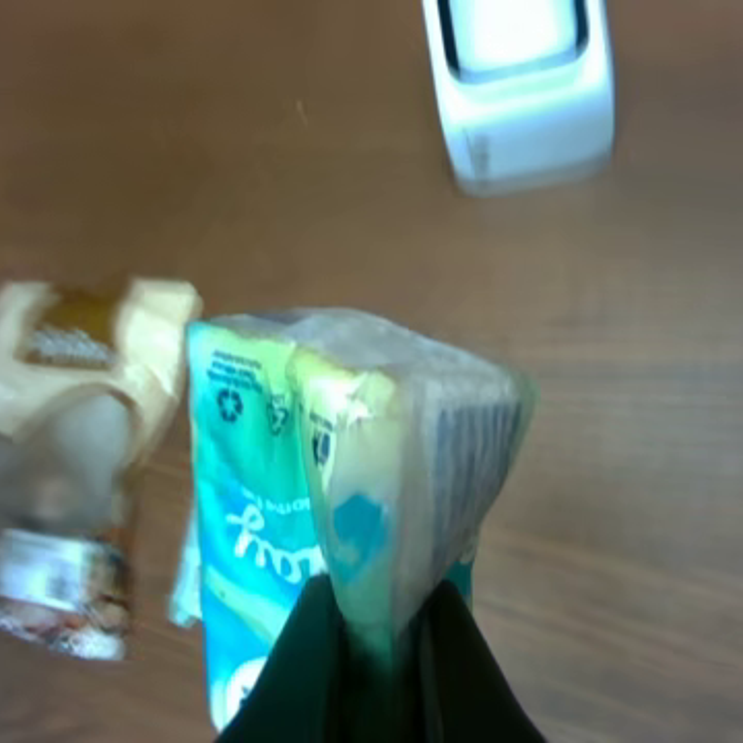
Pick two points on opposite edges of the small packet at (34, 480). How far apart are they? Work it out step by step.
True size: about 20.7 cm
Edges: (2, 628), (77, 292)
Size in the image = sqrt((77 - 2)^2 + (628 - 292)^2) = 344 px
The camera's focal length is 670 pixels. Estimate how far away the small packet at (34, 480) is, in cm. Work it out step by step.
Distance = focal length * true size / size in the image = 670 * 20.7 / 344 = 40.3 cm
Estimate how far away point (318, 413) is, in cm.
8.2
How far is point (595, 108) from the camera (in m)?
0.339
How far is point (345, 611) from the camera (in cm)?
7.9
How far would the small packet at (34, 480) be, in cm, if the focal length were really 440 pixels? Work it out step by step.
Distance = focal length * true size / size in the image = 440 * 20.7 / 344 = 26.5 cm
